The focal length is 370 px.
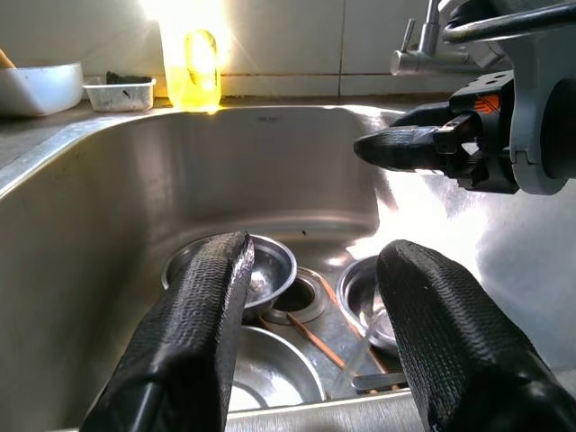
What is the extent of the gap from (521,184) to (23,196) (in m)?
0.319

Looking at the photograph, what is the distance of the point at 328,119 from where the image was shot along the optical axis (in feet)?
1.735

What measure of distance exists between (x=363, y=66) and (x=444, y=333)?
22.26 inches

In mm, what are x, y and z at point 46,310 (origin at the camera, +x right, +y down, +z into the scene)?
(-185, 72, 276)

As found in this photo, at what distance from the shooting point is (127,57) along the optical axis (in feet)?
1.691

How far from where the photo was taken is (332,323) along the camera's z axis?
42.8 centimetres

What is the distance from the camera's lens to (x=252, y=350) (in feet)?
1.223

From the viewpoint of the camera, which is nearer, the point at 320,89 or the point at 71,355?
the point at 71,355

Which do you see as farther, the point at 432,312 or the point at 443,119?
the point at 443,119

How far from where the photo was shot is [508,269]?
38.0cm

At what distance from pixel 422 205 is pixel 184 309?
0.477 meters

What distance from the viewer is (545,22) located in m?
0.121

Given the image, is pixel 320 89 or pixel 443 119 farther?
pixel 320 89

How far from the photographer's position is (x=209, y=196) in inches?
20.82

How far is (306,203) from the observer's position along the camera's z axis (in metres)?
0.576

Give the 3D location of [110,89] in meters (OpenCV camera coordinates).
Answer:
(-0.223, -0.156, 0.451)

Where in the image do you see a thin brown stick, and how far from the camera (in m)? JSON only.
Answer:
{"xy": [317, 336], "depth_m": 0.414}

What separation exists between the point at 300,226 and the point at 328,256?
6.9 centimetres
